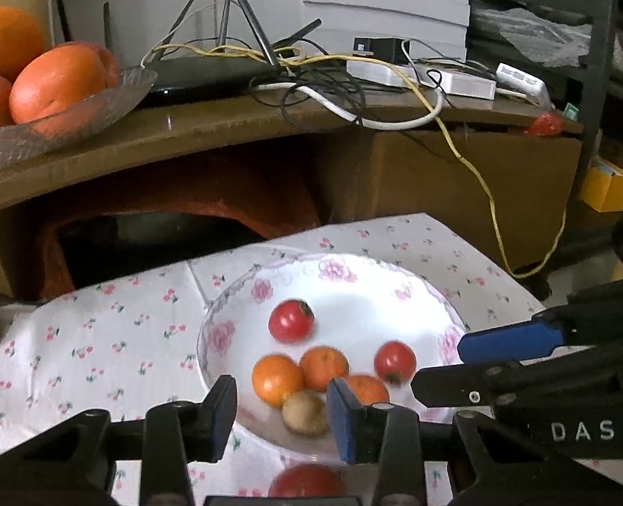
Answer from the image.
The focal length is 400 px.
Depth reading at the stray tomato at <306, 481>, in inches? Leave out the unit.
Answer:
6.7
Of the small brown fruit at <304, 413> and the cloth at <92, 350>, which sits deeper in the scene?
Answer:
cloth
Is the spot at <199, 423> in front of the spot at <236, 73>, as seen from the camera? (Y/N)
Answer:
Y
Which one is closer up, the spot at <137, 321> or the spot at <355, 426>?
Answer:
spot at <355, 426>
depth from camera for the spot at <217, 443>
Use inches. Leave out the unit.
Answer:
4.0
